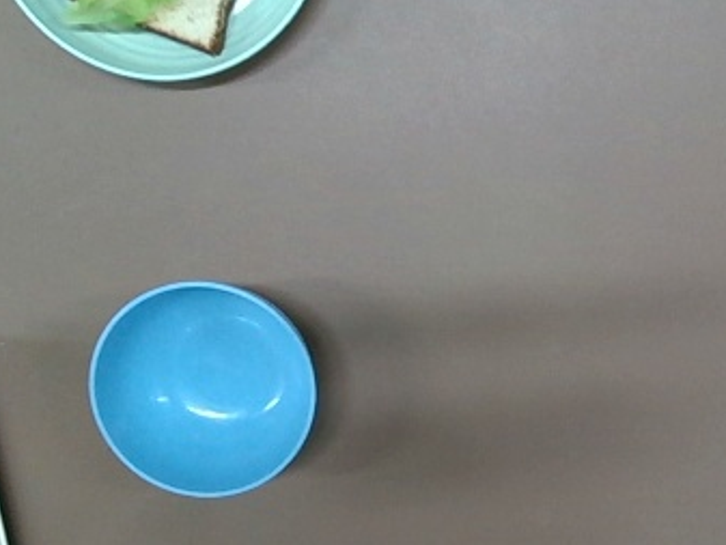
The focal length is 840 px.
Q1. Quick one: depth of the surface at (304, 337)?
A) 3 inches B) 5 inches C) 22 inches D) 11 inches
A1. C

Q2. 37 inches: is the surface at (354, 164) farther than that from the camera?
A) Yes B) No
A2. B

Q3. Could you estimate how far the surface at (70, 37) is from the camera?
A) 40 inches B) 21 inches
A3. B

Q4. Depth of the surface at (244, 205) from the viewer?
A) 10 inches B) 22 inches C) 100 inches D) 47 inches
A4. B

